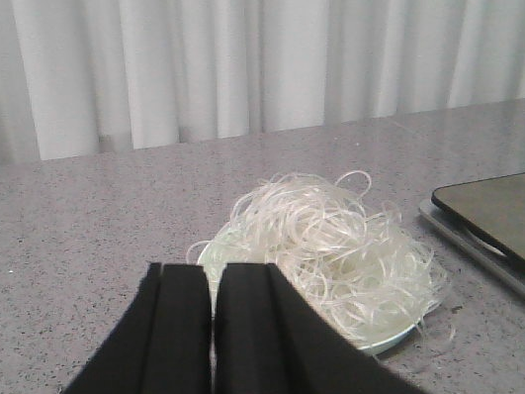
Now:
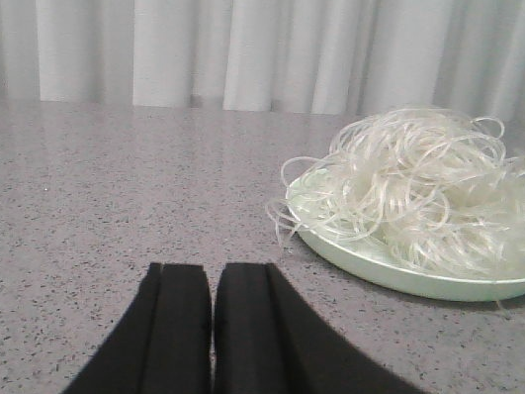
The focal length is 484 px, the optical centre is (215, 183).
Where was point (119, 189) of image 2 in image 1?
[39, 286]
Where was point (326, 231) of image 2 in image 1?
hidden
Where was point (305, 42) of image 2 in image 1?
[200, 72]
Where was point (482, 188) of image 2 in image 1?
[353, 259]
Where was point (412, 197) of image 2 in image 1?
[299, 272]
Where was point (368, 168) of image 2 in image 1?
[260, 249]
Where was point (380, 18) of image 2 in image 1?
[266, 40]
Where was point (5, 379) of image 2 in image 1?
out of view
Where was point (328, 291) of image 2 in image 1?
hidden
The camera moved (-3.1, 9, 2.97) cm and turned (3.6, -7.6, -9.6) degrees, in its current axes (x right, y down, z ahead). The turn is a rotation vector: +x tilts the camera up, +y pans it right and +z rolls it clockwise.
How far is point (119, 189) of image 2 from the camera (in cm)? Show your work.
In image 1: (39, 286)
Lens distortion: small
With the camera's turn undone = (39, 286) rotated by (-3.6, 7.6, 9.6) degrees = (90, 288)
Parallax in y = 288 - 189 = 99 px
Pixels from centre = 288 - 183 = 105 px
Depth = (focal length * move down - pixels from centre * move ahead) / parallax = (484 * 9 - 105 * 2.97) / 99 = (4356 - 311.85) / 99 = 4044.15 / 99 = 40.9 cm
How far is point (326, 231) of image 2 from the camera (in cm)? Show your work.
In image 1: hidden, so can't triangulate
Estimated depth ≈ 31.0 cm
